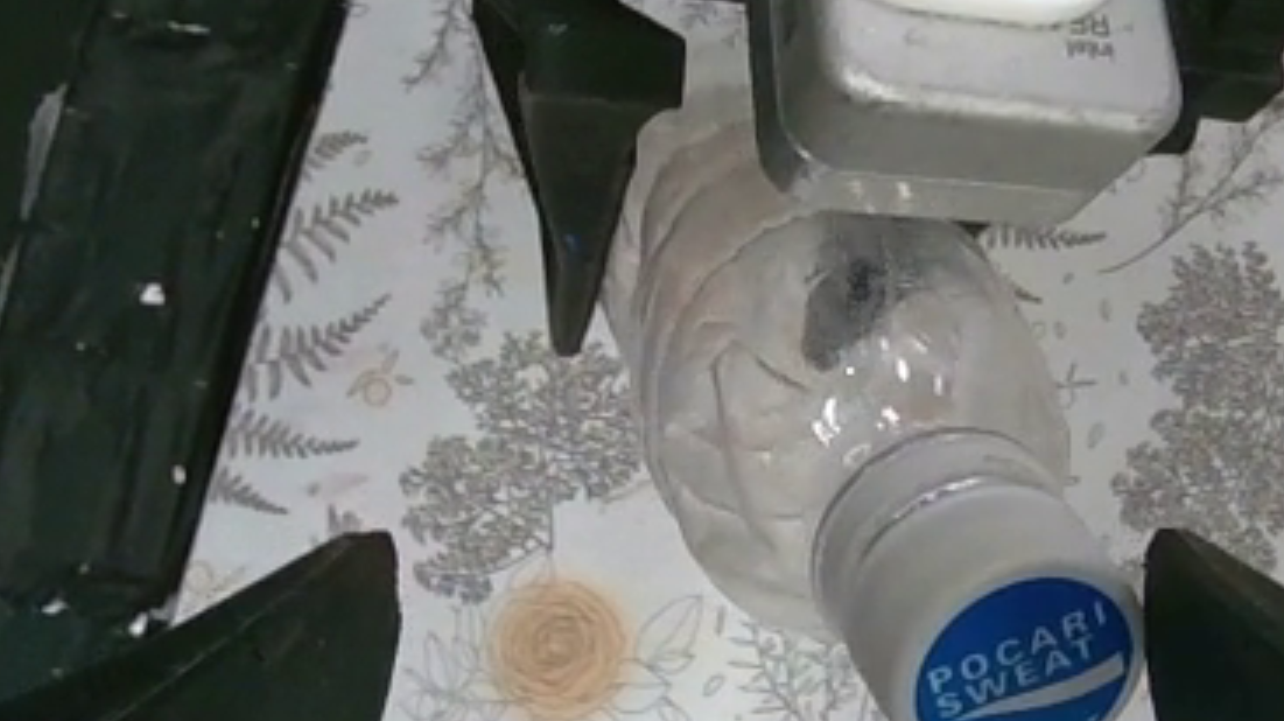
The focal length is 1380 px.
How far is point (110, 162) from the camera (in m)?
0.39
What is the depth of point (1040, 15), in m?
0.14
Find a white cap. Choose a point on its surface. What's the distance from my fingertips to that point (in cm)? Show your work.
Where the fingertips would meet: pixel (765, 567), depth ≈ 14.9 cm
White cap: pixel (981, 610), depth ≈ 14.1 cm
Ahead = object depth - fingertip depth = 14.1 - 14.9 = -0.8 cm
Right of the fingertips ≈ 2.2 cm
Down from the fingertips ≈ 0.3 cm
Straight-line distance = √(ahead² + right² + down²) = √((-0.8)² + 2.2² + 0.3²) = 2.4 cm
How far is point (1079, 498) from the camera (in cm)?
41.5
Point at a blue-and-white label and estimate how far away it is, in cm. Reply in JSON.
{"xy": [1030, 670], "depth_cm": 14.4}
